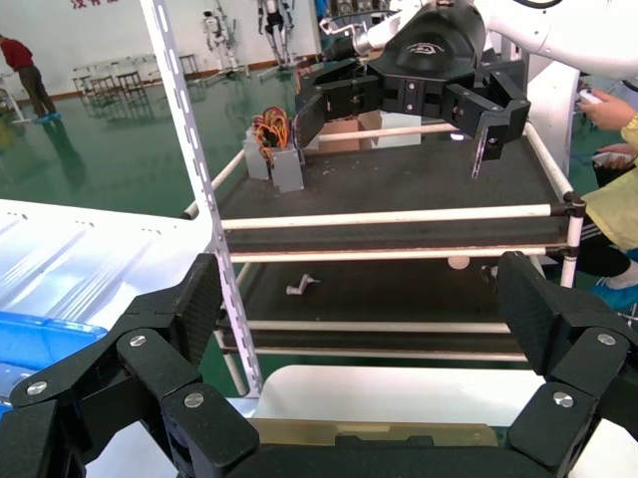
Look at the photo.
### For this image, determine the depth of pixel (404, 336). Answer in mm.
About 1422 mm.

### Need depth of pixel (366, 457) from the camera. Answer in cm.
About 7.0 cm.

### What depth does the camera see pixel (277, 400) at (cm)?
About 72.8 cm.

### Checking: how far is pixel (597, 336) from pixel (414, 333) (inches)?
About 54.5 in.

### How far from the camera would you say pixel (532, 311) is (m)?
About 0.128 m.

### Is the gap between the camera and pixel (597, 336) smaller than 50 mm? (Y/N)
N.

